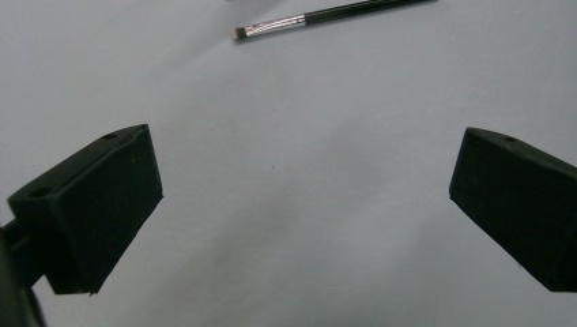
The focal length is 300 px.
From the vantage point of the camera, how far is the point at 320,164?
0.166 metres

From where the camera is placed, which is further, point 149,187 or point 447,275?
point 447,275

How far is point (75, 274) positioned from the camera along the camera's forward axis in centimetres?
6.0

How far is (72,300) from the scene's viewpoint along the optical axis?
0.138m

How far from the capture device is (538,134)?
174 mm

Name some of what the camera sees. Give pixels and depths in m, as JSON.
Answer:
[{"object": "brush", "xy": [327, 17], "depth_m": 0.202}]

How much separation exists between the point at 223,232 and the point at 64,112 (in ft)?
0.398

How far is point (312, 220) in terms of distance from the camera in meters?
0.154

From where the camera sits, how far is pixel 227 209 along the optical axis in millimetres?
155

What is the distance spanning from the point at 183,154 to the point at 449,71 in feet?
0.571

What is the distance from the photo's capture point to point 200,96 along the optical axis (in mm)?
180

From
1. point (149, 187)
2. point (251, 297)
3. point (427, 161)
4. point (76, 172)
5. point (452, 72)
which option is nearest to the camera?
point (76, 172)

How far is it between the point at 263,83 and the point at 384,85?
0.076 m

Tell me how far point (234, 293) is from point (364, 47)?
0.168 m

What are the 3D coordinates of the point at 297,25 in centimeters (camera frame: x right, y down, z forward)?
(0.6, -9.4, 20.1)

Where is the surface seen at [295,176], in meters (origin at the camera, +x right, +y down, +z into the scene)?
(0.004, 0.007, 0.163)

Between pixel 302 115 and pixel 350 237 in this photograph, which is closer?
pixel 350 237

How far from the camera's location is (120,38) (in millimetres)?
194
